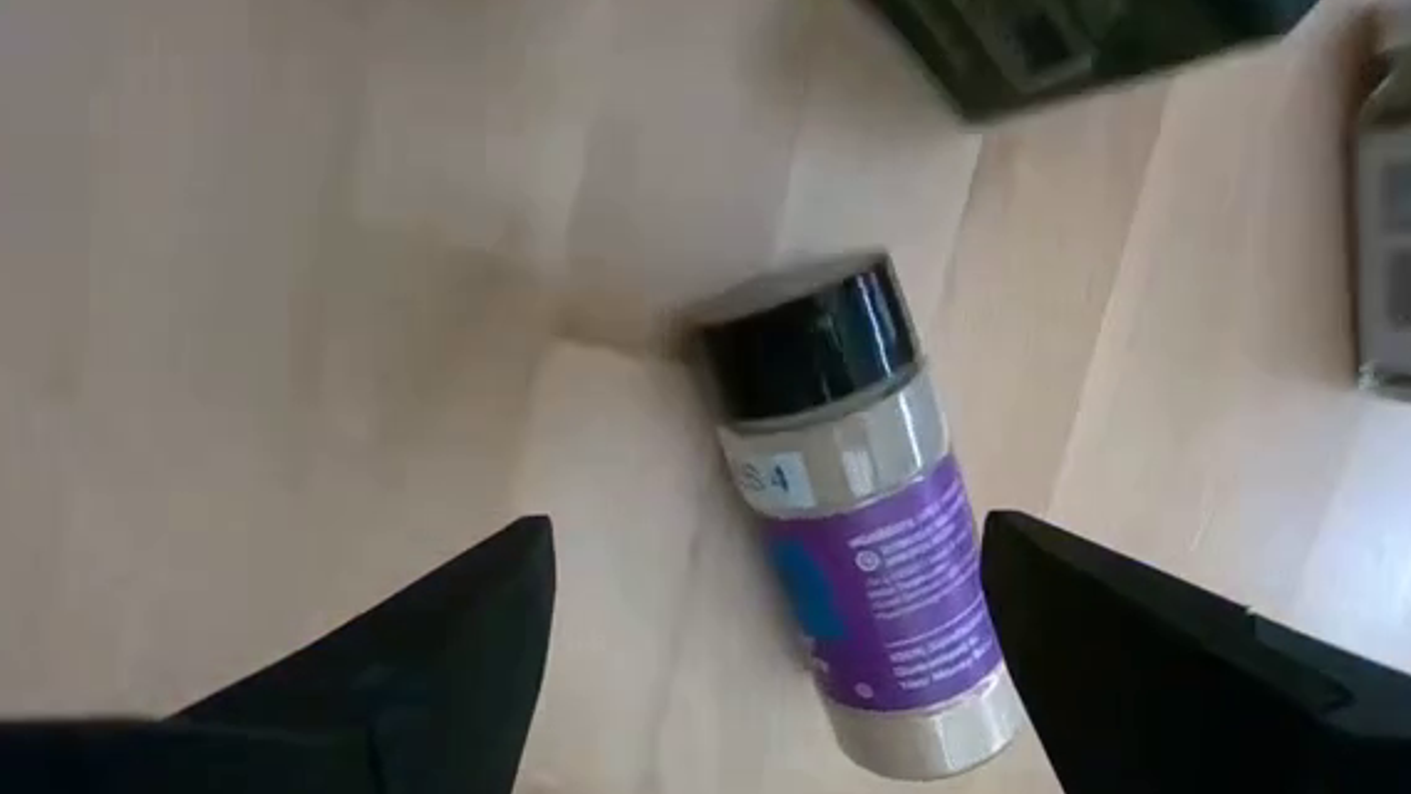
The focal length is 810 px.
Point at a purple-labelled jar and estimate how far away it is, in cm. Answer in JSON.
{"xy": [829, 432], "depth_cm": 15.5}
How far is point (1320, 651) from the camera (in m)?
0.067
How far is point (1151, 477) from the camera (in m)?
0.224
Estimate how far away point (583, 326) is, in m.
0.183
